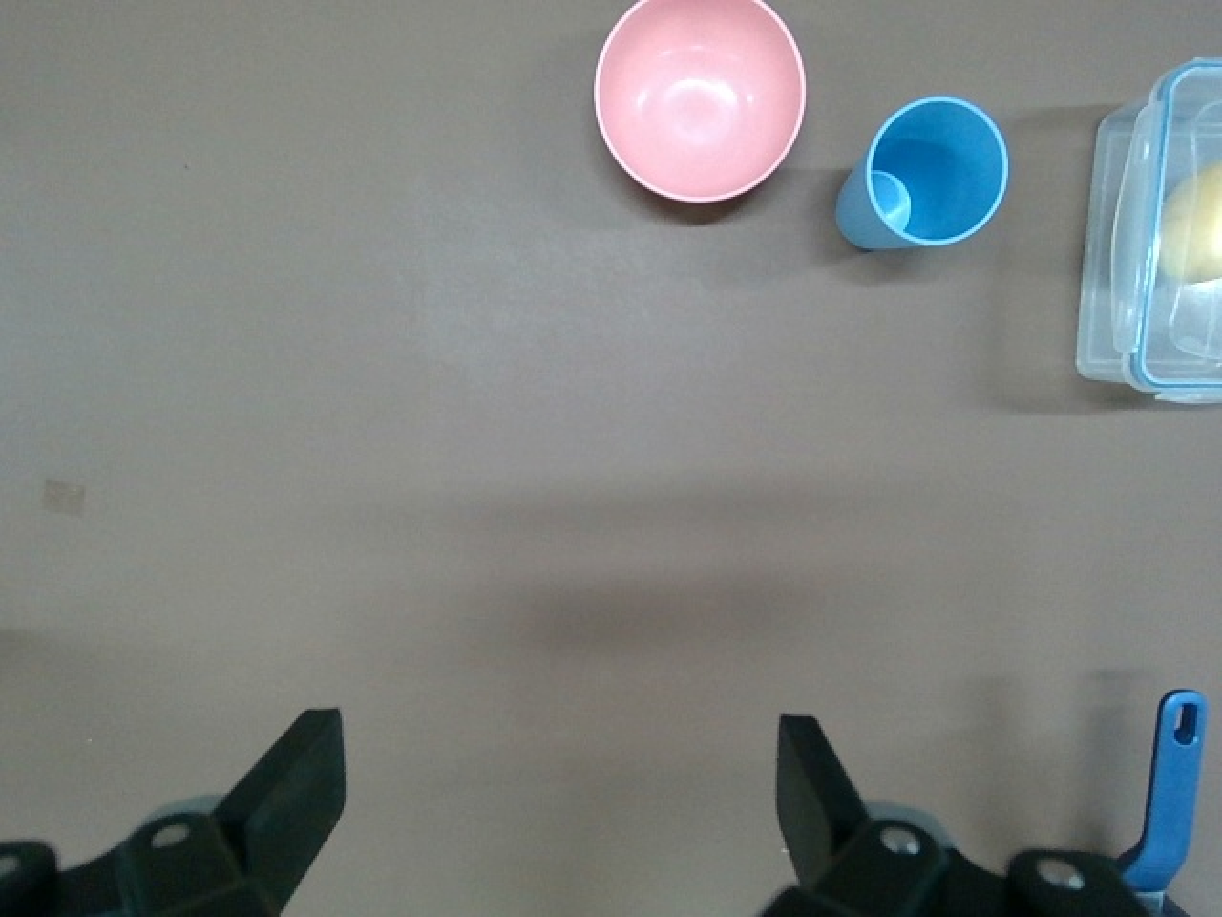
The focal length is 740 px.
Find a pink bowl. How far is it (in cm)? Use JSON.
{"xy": [701, 77], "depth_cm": 50.6}
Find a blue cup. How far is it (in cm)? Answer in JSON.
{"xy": [930, 176], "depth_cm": 49.4}
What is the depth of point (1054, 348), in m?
0.547
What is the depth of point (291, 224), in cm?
52.9
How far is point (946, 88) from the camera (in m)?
0.524
